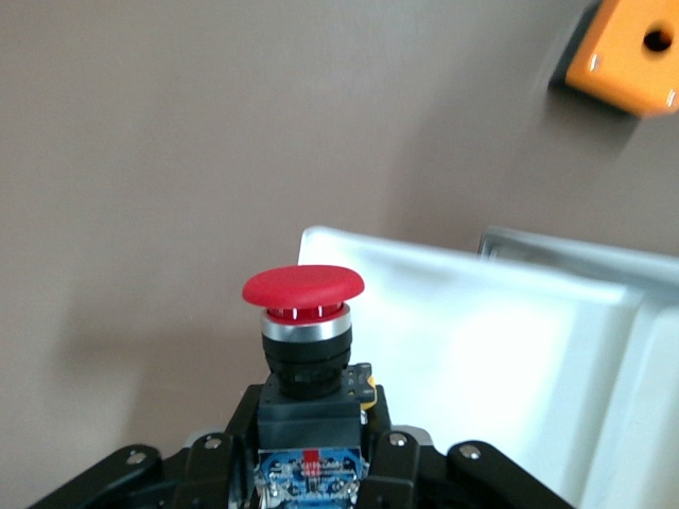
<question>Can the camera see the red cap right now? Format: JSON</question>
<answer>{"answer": true}</answer>
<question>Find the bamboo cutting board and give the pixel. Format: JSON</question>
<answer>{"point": null}</answer>
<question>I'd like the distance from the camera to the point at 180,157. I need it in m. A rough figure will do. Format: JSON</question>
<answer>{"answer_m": 0.39}</answer>
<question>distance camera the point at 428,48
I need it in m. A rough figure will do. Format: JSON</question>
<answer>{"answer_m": 0.36}</answer>
